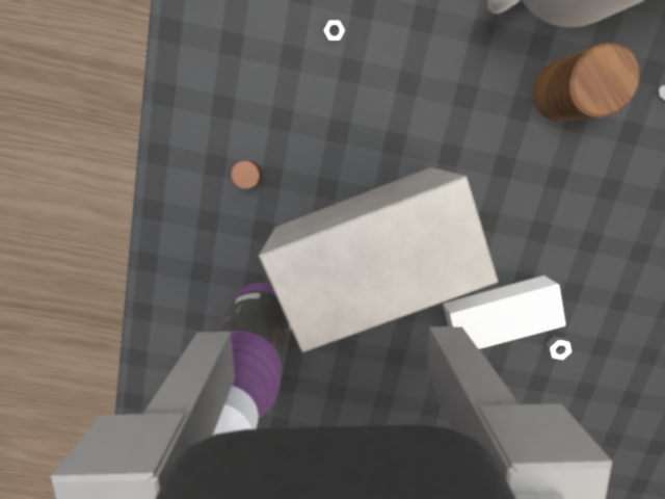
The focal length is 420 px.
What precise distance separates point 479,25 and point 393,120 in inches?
2.82

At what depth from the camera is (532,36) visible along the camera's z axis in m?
0.245

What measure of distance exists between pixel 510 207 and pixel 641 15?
0.130 meters

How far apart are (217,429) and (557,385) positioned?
25.2 centimetres

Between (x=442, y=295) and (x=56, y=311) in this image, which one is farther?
(x=56, y=311)

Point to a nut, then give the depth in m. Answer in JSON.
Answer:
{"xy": [330, 25], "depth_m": 0.239}

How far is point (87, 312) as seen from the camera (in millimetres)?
1062

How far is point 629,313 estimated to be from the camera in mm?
290

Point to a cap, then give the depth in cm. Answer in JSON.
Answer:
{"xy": [246, 174], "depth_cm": 25.0}

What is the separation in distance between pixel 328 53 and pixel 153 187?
13.6 centimetres

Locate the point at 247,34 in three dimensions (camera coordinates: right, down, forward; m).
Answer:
(-0.049, -0.125, 0.243)

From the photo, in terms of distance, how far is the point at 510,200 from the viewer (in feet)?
0.883

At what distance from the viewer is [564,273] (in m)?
0.282

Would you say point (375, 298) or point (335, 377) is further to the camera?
point (335, 377)

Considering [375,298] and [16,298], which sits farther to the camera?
[16,298]

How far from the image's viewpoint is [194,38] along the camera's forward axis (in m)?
0.243

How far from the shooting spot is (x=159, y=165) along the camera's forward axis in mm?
261

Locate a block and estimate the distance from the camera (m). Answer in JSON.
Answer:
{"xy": [378, 257], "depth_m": 0.203}

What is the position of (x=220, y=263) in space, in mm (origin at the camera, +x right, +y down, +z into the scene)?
(-74, 9, 277)

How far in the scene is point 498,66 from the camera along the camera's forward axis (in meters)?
0.249

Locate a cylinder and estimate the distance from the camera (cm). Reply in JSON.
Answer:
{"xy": [587, 83], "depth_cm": 21.2}

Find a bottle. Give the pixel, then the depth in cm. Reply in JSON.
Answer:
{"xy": [254, 355], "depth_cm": 19.5}
